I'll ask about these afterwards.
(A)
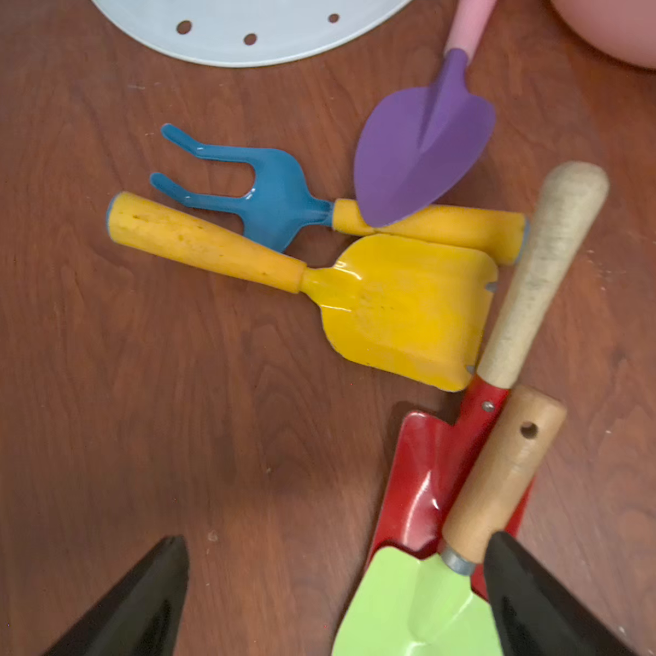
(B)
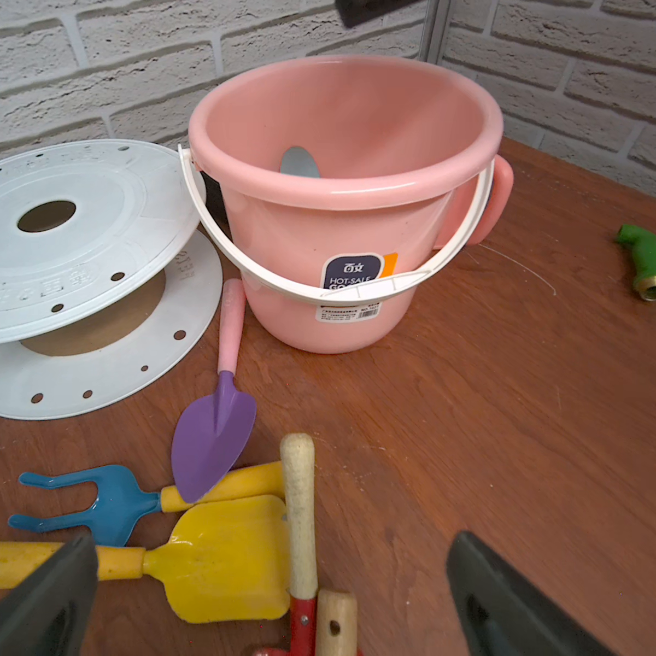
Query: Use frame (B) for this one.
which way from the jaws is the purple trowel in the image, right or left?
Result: Left
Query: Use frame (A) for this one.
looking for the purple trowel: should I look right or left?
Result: Right
